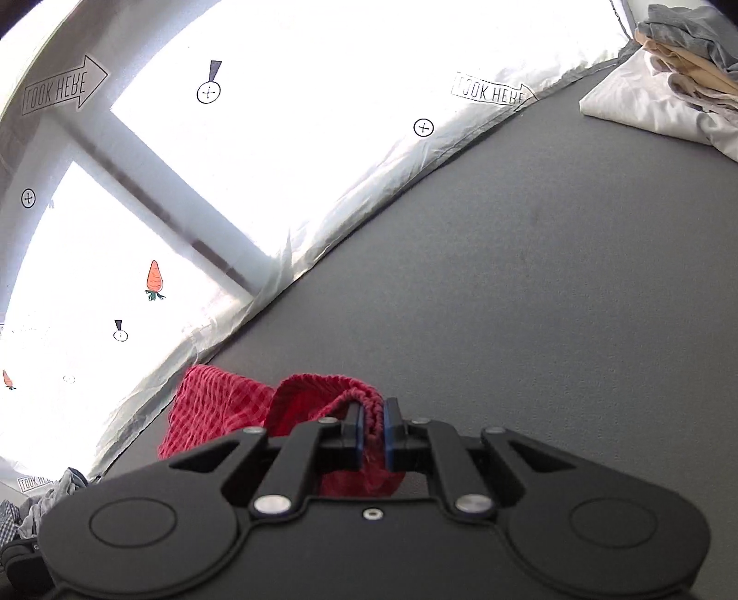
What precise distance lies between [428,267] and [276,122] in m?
0.26

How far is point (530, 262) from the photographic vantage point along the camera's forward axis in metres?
0.27

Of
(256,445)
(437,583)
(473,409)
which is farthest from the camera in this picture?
(473,409)

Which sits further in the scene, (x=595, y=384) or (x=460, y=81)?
(x=460, y=81)

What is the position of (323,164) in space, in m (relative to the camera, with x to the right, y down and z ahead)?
(-0.070, -0.208, 0.419)

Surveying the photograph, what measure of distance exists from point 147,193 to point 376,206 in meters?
0.31

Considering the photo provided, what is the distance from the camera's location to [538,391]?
0.20 m

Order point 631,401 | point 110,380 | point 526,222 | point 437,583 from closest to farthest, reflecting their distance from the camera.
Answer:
1. point 437,583
2. point 631,401
3. point 526,222
4. point 110,380

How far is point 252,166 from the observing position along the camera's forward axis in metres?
0.38

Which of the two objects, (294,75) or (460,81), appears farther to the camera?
(460,81)

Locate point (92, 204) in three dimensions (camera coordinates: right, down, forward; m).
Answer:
(-0.382, -0.157, 0.322)

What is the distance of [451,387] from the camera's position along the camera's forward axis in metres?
0.25

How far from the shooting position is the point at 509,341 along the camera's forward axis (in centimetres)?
23.9

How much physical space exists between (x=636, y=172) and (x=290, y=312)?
0.44 m

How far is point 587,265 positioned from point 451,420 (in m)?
0.16

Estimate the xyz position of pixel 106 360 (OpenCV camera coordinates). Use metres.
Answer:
(-0.499, 0.073, 0.488)

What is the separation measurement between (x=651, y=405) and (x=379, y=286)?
28.0cm

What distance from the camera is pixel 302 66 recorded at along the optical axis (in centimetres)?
32.0

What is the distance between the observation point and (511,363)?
0.23 metres

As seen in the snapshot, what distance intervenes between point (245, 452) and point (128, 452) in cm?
72.0

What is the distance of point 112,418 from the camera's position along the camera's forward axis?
0.57m

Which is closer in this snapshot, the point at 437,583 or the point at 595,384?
the point at 437,583

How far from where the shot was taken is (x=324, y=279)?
43.8 centimetres
